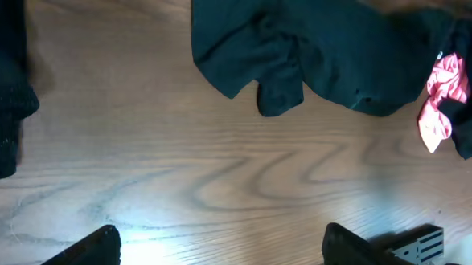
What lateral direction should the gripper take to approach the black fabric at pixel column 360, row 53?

Right

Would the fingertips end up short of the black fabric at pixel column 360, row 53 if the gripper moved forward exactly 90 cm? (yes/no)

No

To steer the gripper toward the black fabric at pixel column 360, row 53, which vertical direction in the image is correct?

Up

